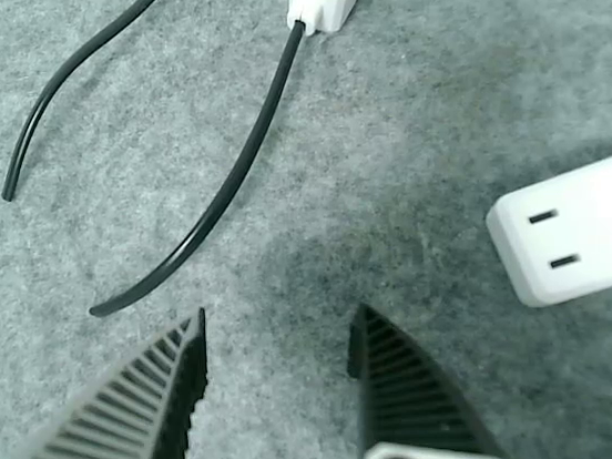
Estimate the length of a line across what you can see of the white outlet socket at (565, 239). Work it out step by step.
True size ≈ 3.0 cm
Edge pixels: (546, 180), (584, 295)
Size in the image = √((584 - 546)² + (295 - 180)²) = 121 px
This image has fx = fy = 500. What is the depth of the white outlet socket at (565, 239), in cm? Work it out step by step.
Depth = focal length · true size / size in the image = 500 · 3.0 / 121 = 12.4 cm
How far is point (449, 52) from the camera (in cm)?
16.1
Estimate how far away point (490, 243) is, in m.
0.146
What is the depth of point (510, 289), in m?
0.142
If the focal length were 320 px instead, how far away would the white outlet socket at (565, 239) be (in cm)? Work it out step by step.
Depth = focal length · true size / size in the image = 320 · 3.0 / 121 = 7.9 cm
